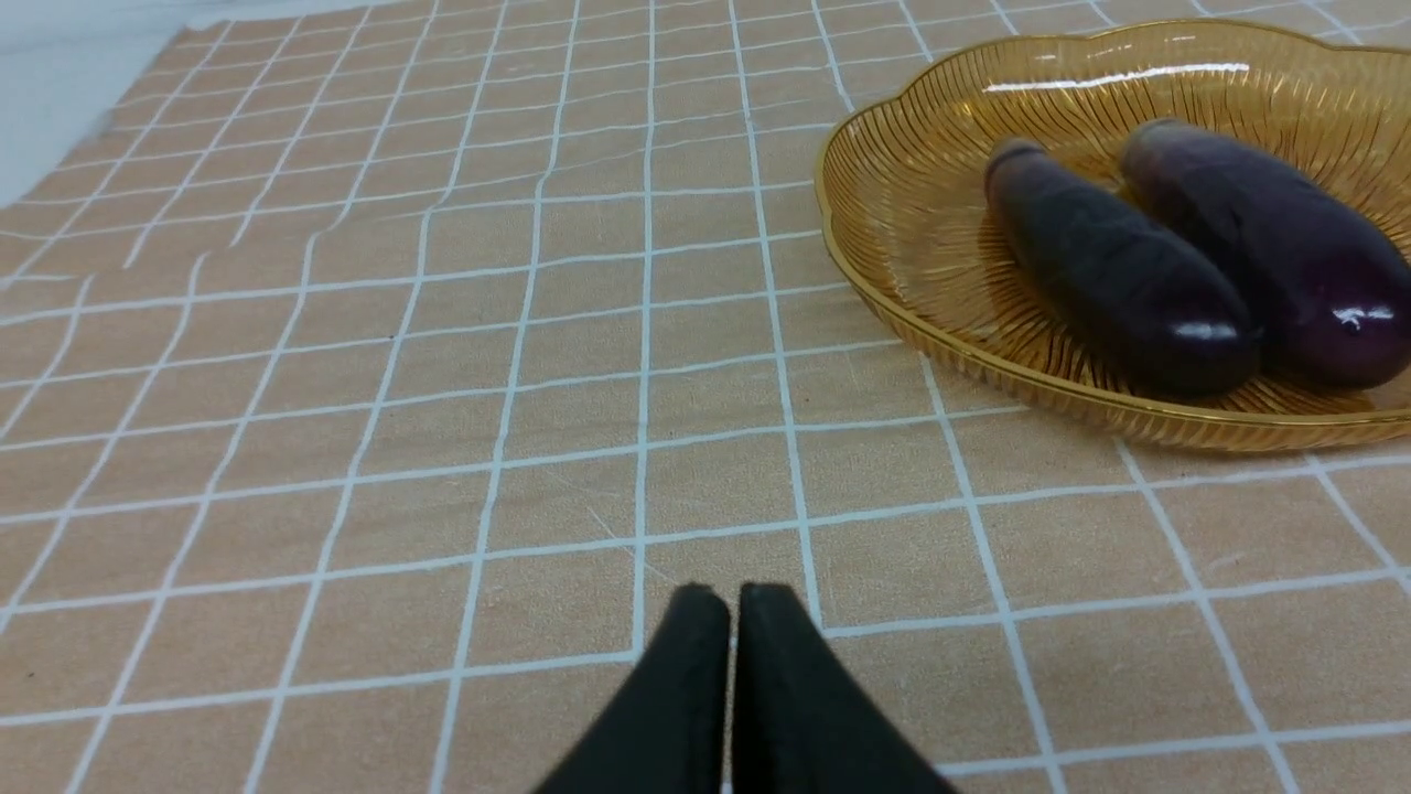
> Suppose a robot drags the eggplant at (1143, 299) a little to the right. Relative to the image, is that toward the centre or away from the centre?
away from the centre
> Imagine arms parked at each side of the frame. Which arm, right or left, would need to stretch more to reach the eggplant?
left
